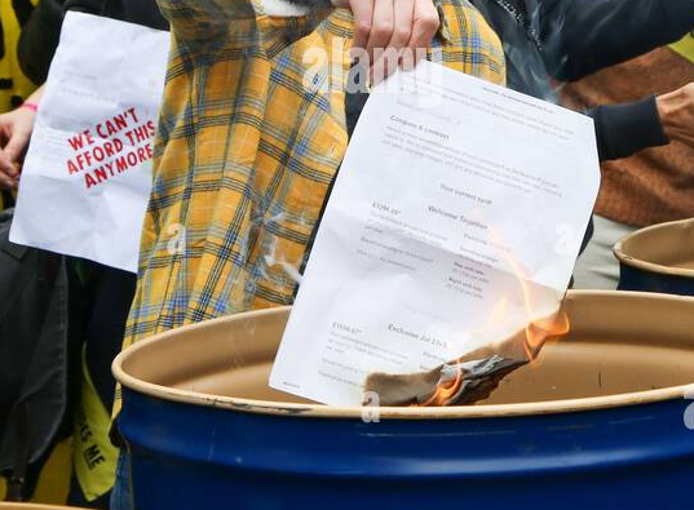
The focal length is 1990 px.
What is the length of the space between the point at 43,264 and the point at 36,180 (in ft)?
0.49

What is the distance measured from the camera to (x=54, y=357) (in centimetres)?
347

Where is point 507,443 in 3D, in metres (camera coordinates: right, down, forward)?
(0.13, 0.16, 1.67)

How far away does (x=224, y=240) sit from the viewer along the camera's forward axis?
7.68 feet

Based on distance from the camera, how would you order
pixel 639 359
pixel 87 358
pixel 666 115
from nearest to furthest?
pixel 639 359 → pixel 666 115 → pixel 87 358

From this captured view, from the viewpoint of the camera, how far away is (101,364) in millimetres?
3412

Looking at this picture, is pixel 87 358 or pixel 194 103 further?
pixel 87 358

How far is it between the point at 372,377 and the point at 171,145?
63cm

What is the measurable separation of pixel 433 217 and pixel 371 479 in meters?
0.28

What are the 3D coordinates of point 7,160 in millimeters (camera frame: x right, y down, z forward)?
(-613, -170, 3592)

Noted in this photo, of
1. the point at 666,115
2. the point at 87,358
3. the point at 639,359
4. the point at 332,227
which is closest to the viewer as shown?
the point at 332,227

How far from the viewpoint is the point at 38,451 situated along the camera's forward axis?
3.51 m

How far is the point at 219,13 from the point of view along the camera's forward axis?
224 cm

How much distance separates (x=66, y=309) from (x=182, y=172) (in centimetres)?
117

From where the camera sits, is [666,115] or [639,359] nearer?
[639,359]

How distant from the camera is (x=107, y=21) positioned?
344 cm

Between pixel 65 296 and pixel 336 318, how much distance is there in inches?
67.6

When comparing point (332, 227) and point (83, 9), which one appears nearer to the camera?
point (332, 227)

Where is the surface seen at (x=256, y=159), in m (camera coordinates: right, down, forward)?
(-0.11, -0.11, 2.35)

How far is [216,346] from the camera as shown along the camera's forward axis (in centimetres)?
212

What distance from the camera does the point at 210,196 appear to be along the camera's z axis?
236cm

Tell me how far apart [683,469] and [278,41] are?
29.8 inches

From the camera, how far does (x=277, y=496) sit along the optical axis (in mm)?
1754
